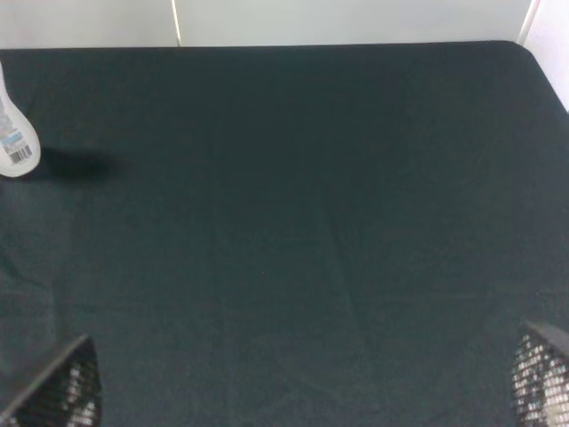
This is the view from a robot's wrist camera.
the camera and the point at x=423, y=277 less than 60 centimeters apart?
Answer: yes
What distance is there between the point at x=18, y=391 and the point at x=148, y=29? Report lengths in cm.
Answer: approximately 57.8 centimeters
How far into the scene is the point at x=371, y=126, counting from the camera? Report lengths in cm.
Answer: approximately 54.5 centimeters
